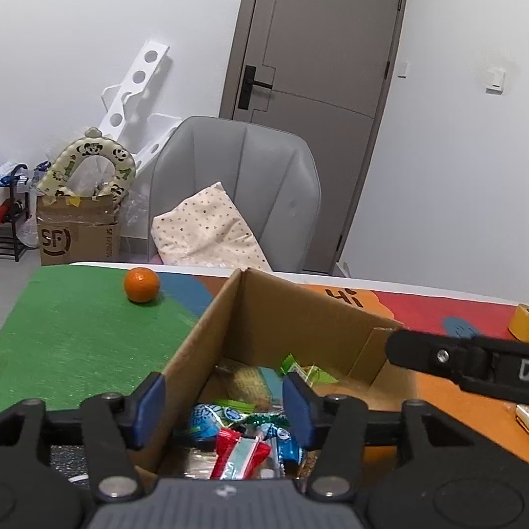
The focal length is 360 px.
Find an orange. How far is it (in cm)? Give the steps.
Position in the image: (143, 283)
Edge pixels: (124, 285), (159, 285)
Apparent span = 159 - 124 = 35 px
Real span ≈ 4.2 cm
Depth = focal length · real span / apparent span = 360 · 4.2 / 35 = 43.2 cm
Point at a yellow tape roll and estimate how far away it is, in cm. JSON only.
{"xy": [527, 325], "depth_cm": 49.8}
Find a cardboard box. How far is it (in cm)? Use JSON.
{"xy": [262, 318], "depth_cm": 32.5}
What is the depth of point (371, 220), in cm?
187.7
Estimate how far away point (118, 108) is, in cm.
151.3
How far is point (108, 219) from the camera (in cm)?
161.0
